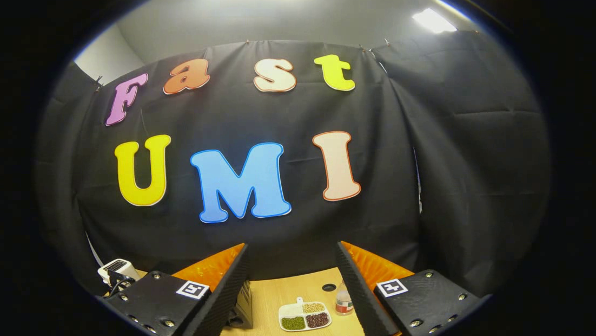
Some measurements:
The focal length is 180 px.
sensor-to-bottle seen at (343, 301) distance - 314 millimeters
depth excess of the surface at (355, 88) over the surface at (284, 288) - 232 millimeters
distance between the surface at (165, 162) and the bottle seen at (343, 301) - 779 millimeters
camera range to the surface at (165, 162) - 511 millimeters
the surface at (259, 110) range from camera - 625 millimeters
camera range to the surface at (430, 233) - 576 millimeters
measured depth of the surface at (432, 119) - 562 millimeters
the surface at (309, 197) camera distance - 645 millimeters
